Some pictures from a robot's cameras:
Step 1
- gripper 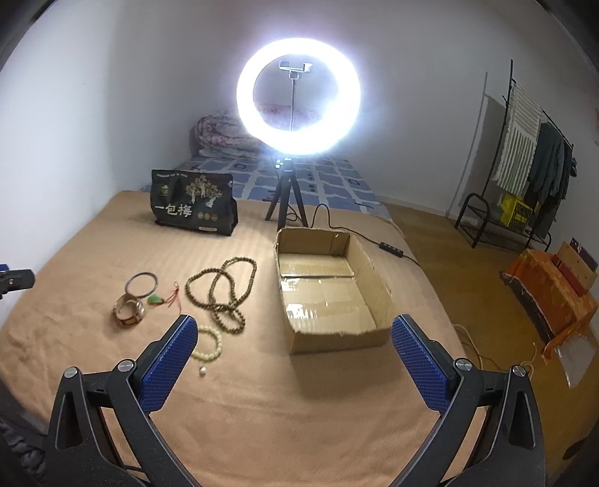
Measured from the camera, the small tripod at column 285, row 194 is 51.8 centimetres away.
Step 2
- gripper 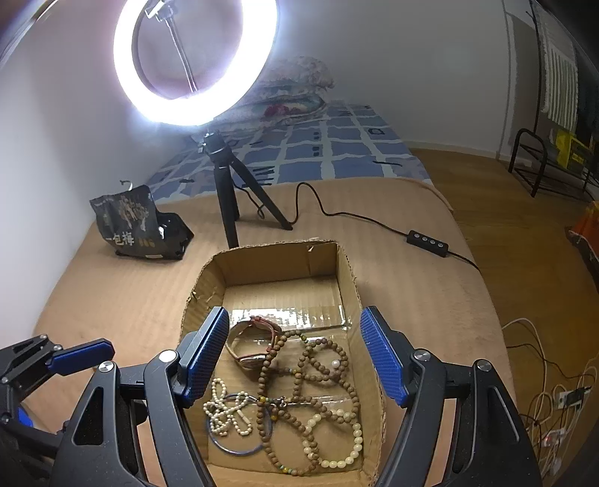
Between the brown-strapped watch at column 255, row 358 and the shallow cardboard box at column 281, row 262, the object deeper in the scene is the shallow cardboard box.
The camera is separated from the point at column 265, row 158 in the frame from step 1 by 121.4 centimetres.
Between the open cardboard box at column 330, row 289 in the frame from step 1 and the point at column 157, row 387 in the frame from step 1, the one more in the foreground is the point at column 157, row 387 in the frame from step 1.
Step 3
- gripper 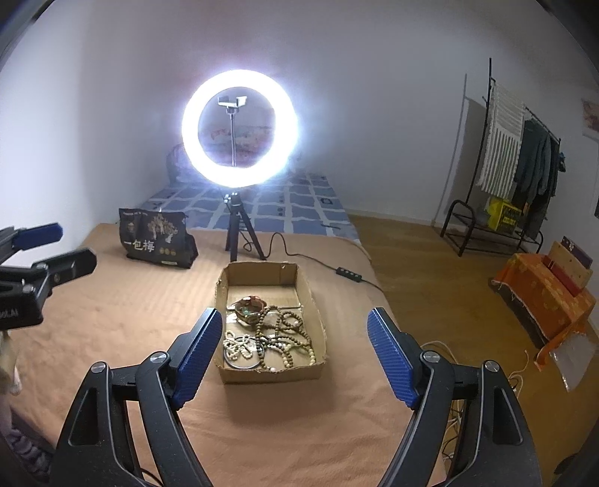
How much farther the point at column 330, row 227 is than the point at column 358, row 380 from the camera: 54.0 centimetres.
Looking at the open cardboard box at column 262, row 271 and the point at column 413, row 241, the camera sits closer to the open cardboard box at column 262, row 271.
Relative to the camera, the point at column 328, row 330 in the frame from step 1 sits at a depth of 34.3 centimetres.
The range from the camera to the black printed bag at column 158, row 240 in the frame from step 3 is 52.5 centimetres.
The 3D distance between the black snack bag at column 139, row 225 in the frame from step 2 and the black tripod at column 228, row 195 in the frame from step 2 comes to 19.8 centimetres.
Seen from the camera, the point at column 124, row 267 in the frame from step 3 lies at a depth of 50.8 centimetres.
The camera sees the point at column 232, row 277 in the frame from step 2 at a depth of 30.0 centimetres.
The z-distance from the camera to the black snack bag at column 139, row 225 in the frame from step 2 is 34.9 centimetres.
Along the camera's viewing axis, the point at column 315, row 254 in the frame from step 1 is 51.6 centimetres out.
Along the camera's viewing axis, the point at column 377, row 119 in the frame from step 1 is 145.6 centimetres out.
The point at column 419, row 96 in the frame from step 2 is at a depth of 107.8 centimetres.
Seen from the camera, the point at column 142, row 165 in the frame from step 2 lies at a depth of 76.8 centimetres.
